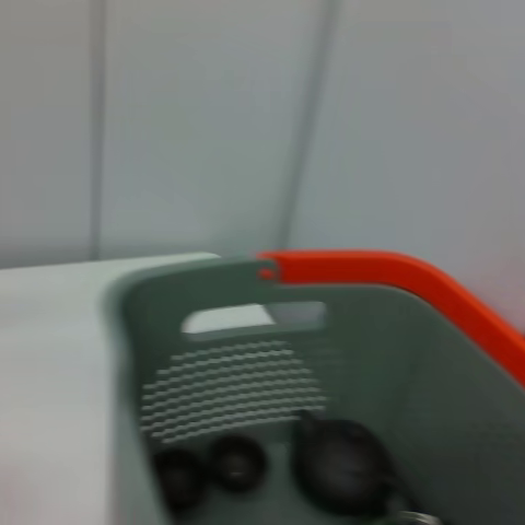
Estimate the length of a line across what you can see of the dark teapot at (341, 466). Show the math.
Physical size ≈ 7.7 cm
Edge pixels: (293, 456), (393, 477)
Size in the image = √((393 − 293)² + (477 − 456)²) = 102 px
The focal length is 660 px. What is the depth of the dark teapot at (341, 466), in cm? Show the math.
Depth = focal length × physical size / size in the image = 660 × 7.7 / 102 = 49.8 cm
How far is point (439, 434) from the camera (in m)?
0.484
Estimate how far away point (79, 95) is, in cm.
63.5
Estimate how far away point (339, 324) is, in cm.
50.0
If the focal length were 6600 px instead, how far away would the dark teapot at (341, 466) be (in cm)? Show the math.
Depth = focal length × physical size / size in the image = 6600 × 7.7 / 102 = 498.2 cm
